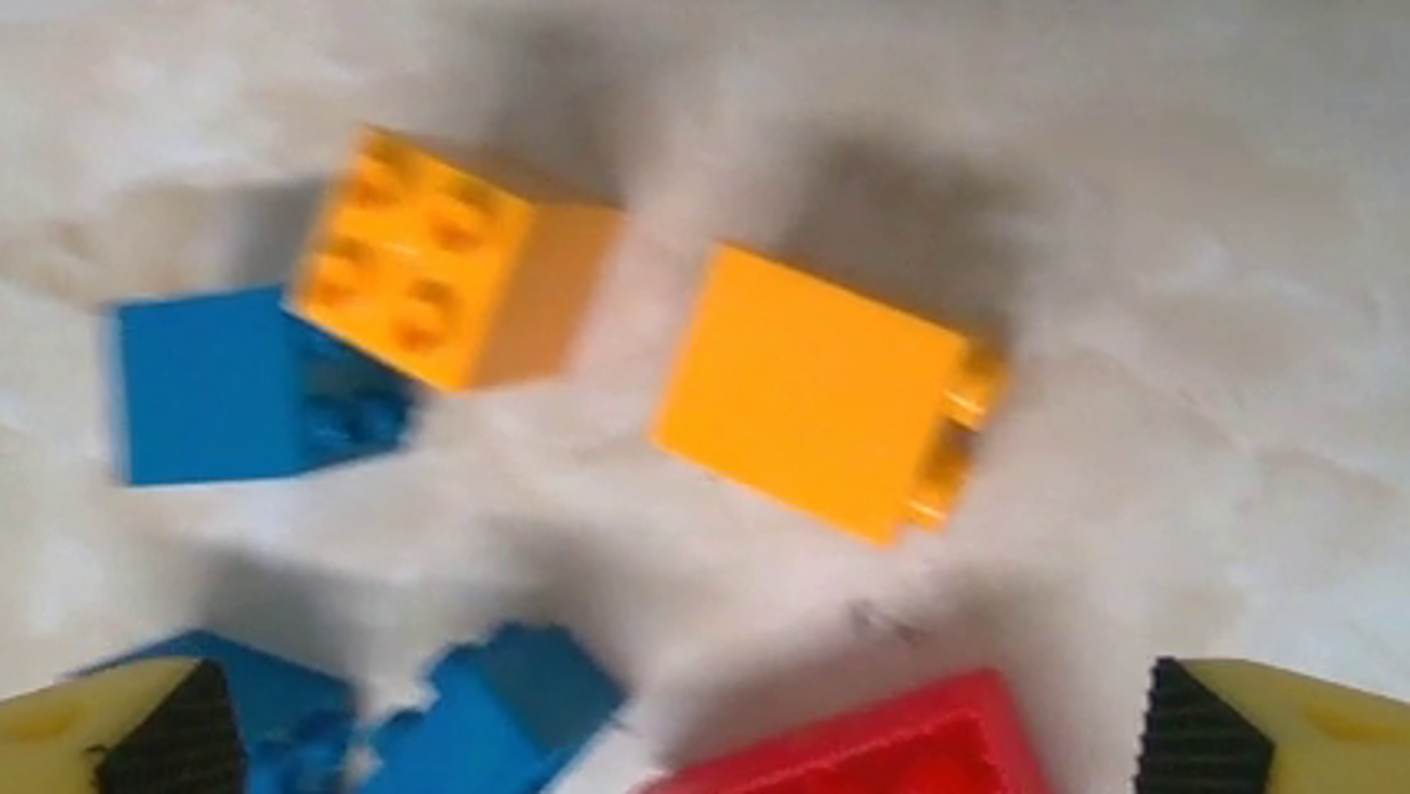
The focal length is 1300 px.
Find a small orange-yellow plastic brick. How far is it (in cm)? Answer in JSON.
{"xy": [456, 261], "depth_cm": 19.2}
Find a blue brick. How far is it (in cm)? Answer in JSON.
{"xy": [294, 706], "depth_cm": 22.8}
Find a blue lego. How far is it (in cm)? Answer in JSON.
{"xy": [522, 706], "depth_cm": 19.9}
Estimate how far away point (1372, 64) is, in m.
0.185
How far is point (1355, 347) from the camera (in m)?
0.185
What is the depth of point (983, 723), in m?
0.180
